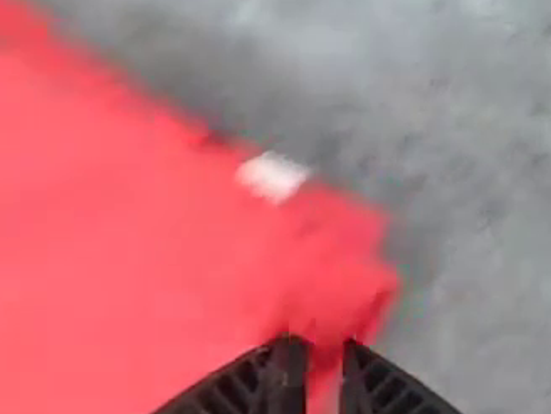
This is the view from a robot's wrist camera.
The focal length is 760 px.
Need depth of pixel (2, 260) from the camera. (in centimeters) 15.3 cm
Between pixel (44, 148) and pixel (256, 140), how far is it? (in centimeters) 4.0 cm
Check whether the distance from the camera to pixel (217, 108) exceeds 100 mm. yes
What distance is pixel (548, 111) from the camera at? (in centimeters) 15.4 cm
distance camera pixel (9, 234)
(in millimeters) 151 mm
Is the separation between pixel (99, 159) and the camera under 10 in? yes
